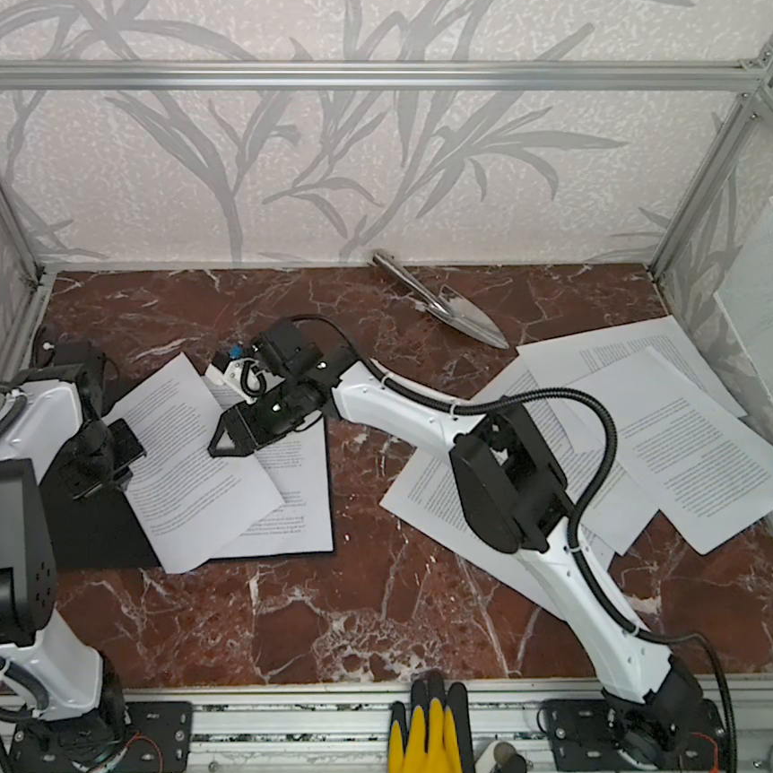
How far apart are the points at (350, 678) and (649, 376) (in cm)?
68.0
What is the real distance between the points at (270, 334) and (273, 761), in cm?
48.6
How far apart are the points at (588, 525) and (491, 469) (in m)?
0.41
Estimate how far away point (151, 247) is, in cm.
124.6
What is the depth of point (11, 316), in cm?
121.8
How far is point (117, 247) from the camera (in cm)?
124.6
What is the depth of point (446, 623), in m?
0.84
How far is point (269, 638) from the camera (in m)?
0.83
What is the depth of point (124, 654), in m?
0.82
